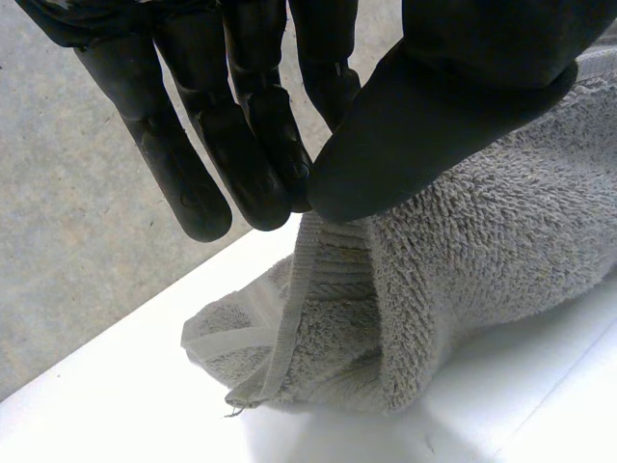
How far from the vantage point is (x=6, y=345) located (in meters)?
0.54

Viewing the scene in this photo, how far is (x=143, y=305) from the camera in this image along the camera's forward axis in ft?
1.96

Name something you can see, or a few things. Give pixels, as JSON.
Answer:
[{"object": "towel", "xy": [328, 271]}]

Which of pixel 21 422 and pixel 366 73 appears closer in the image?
pixel 21 422

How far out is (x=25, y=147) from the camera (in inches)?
20.27

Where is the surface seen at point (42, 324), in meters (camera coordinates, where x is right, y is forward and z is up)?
(-0.392, 0.552, -0.132)

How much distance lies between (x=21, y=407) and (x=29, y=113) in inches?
15.35

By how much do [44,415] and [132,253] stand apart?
0.786 ft

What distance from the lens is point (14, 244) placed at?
1.722 feet

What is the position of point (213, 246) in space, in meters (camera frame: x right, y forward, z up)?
(-0.161, 0.637, -0.020)

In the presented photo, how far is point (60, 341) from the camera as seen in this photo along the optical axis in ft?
1.85

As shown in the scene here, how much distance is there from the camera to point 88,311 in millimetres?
574

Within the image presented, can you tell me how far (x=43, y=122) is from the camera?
519mm

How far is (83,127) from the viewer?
0.54 meters

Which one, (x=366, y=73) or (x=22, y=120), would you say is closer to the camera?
(x=22, y=120)

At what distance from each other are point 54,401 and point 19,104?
1.279ft

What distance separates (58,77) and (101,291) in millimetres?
312
